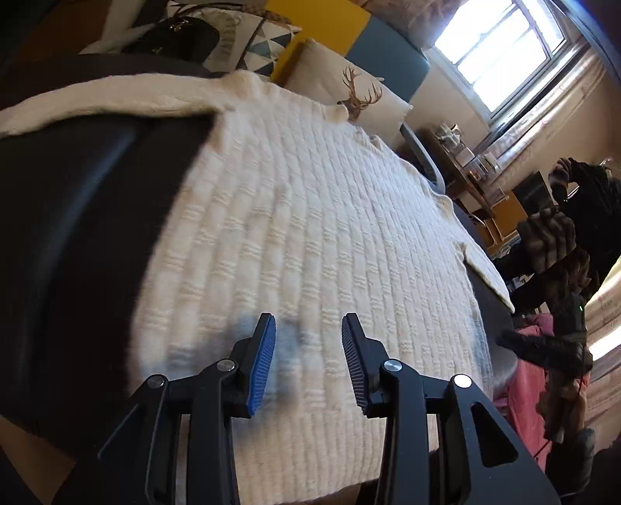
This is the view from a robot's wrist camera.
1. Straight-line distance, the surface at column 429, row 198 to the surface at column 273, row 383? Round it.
44 cm
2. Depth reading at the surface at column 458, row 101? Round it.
97 cm
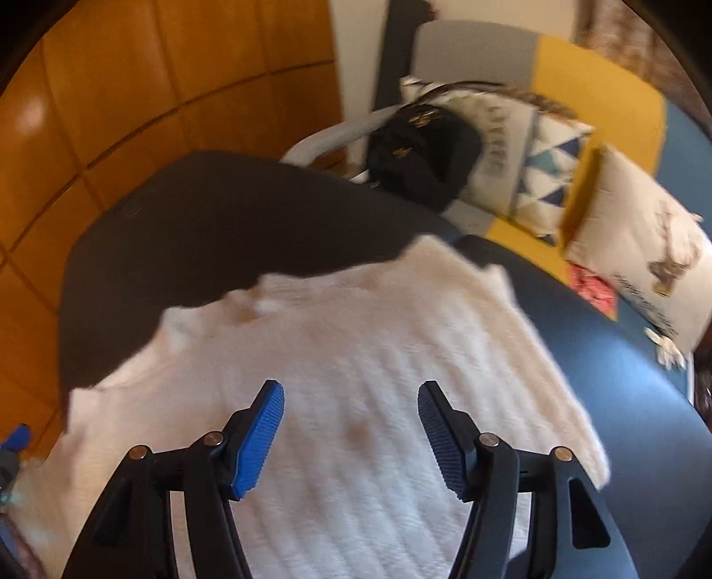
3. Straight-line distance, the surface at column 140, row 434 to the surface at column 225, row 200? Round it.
41 cm
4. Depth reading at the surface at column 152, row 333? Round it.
28 cm
